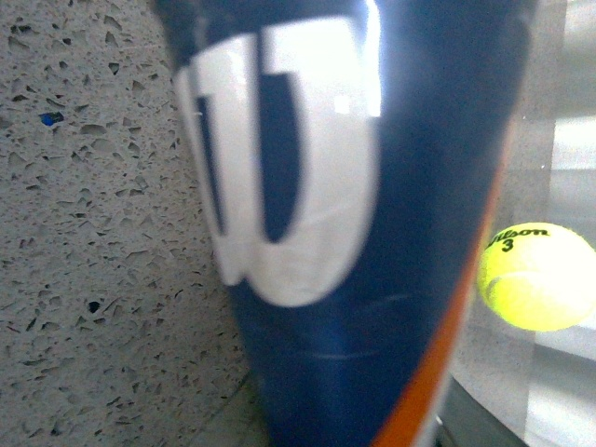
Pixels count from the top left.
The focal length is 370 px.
How far away along the pointing direction is the fuzzy yellow tennis ball from the gripper fingertips? (Unit: centimetres)
Answer:
9.4 cm
Relative to the TCP, is the fuzzy yellow tennis ball off to the right?
Answer:
yes
